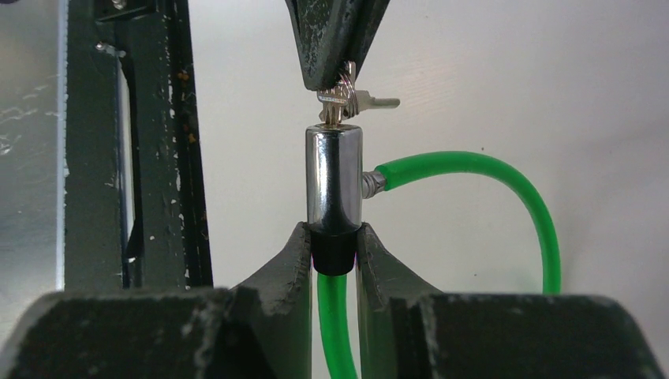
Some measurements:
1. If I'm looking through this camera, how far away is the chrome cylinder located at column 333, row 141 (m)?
0.118 meters
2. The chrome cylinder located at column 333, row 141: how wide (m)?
0.020 meters
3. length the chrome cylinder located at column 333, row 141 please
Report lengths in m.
0.039 meters
